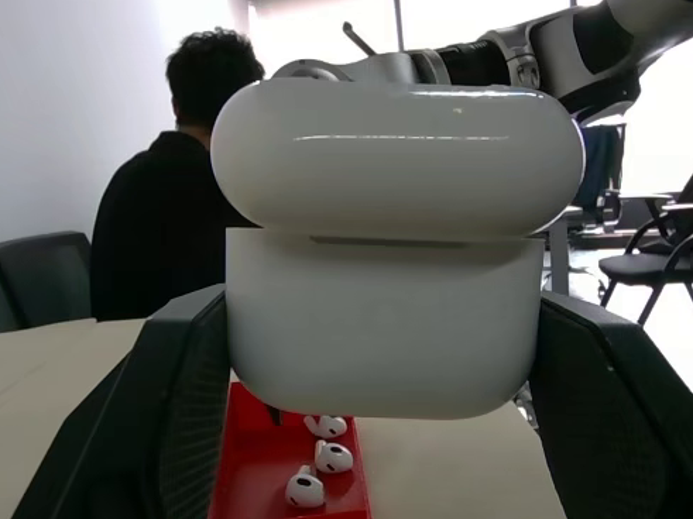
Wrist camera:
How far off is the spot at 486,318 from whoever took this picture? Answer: 8.4 centimeters.
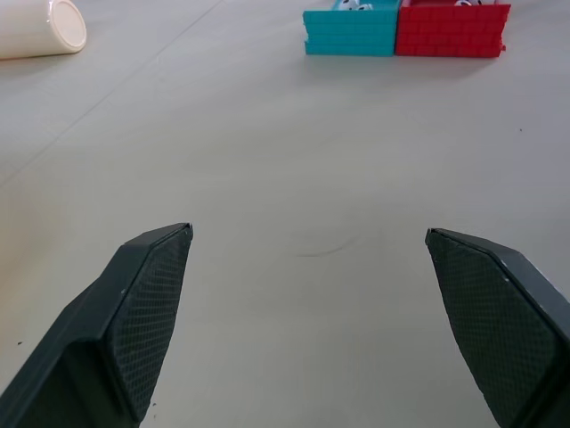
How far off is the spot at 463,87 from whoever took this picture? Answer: 24.4 centimeters.
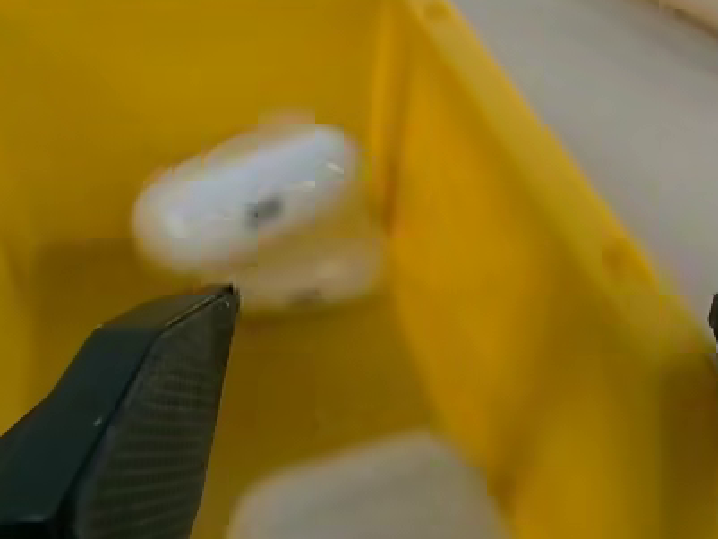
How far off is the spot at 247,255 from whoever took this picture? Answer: 18.7 centimeters.
